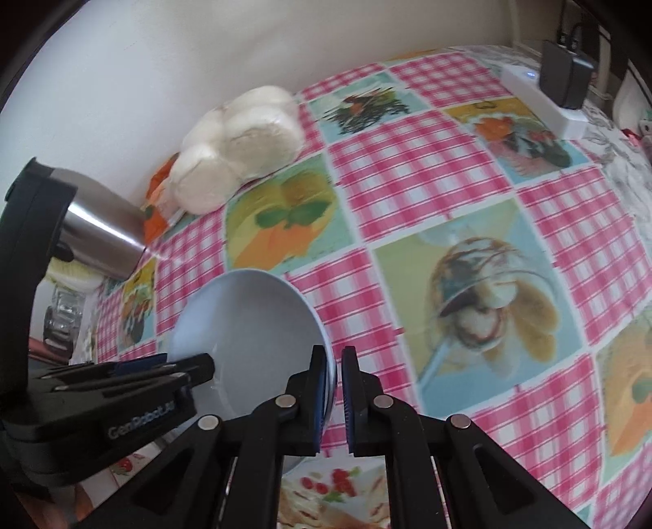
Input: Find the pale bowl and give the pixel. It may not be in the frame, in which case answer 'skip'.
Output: <249, 326>
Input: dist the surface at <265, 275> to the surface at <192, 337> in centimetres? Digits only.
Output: 6.9
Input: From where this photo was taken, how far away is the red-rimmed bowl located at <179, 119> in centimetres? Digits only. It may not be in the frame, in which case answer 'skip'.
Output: skip
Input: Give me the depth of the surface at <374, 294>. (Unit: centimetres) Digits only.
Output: 15.9
